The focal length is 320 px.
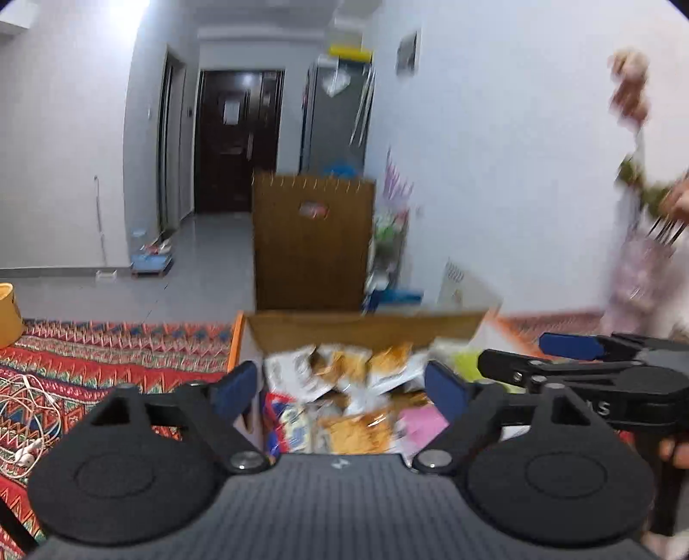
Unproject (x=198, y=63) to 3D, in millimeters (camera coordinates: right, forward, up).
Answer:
(-1938, 3242, 3015)

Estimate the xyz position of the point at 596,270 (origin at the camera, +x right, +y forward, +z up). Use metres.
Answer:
(0.686, 0.669, 0.044)

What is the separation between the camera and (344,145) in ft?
8.631

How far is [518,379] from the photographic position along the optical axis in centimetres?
15.9

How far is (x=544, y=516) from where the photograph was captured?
0.036 m

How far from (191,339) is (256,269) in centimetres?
59.9

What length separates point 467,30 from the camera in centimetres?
106.8

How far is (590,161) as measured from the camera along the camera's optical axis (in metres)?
0.647

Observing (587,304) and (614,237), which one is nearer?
(614,237)

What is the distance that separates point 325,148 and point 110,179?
1.815 metres

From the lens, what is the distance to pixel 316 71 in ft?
7.575

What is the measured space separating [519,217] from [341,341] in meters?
0.911

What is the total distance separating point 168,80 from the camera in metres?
2.496

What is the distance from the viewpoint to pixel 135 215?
223.5cm

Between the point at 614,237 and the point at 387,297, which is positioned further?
the point at 387,297

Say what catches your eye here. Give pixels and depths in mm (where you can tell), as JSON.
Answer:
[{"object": "brown cabinet", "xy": [312, 246], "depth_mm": 1008}, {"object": "pink packet", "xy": [424, 424], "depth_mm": 275}, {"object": "red zigzag cloth", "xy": [108, 349], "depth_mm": 348}, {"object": "open cardboard box", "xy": [366, 328], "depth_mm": 390}, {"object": "flower vase", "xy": [637, 259]}]

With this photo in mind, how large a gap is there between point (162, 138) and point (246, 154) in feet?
4.651

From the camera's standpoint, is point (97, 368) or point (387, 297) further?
point (387, 297)
